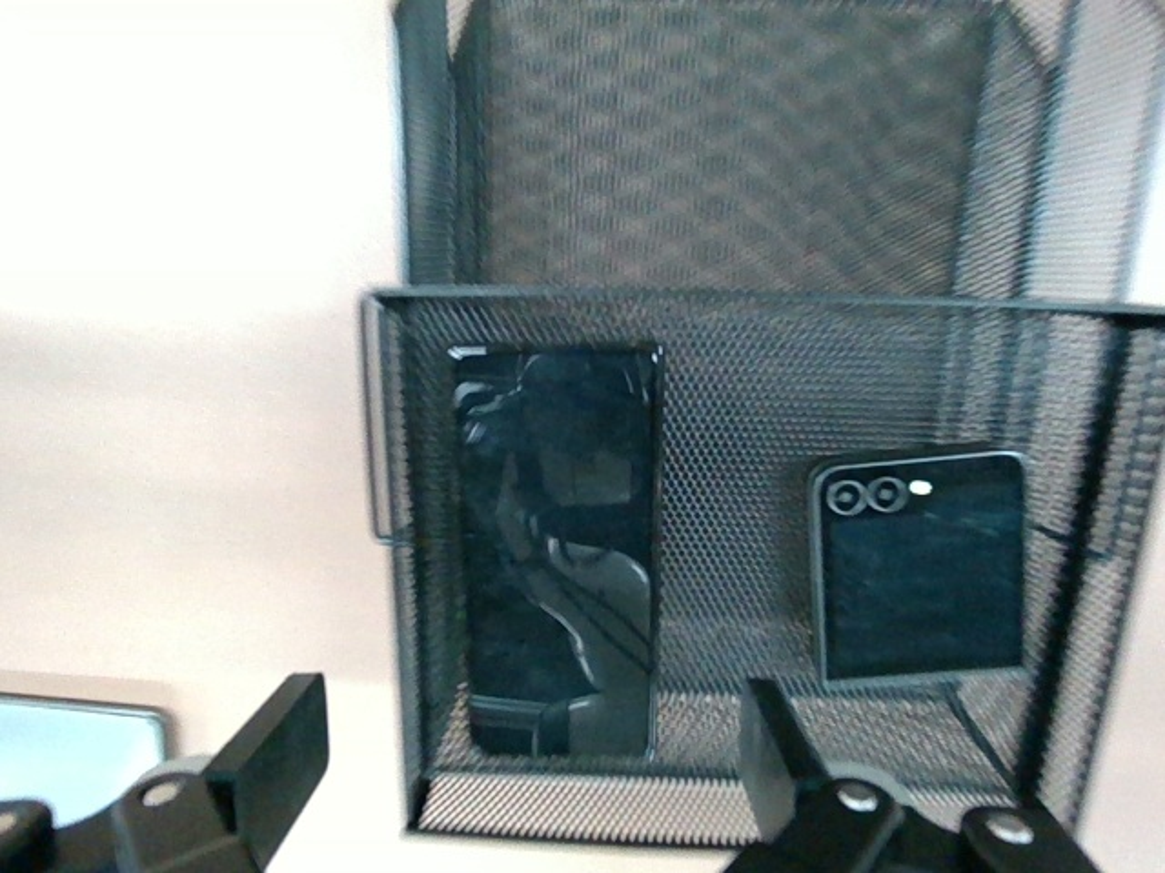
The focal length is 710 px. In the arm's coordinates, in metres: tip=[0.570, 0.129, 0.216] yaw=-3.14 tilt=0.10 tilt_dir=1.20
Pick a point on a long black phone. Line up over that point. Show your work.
Long black phone: pixel (559, 548)
Spot straight below the gripper: (562, 559)
Gap right in the picture ≈ -0.001 m
Gap up in the picture ≈ 0.004 m
Picture right, in the arm's axes = (cos(yaw), sin(yaw)) = (cos(-3.14), sin(-3.14)) = (-1.000, -0.002)
Picture up, in the arm's axes = (-sin(yaw), cos(yaw)) = (0.002, -1.000)
Move = gap right × picture right + gap up × picture up = -0.001 × (-1.000, -0.002) + 0.004 × (0.002, -1.000) = (0.001, -0.004) m
New position = tip + move = (0.570, 0.129) + (0.001, -0.004) = (0.571, 0.125) m
Distance to move = √(0.001² + (-0.004)²) = 0.004 m
Lined up to begin with (within 0.02 m)? 0.004 < 0.02, so yes
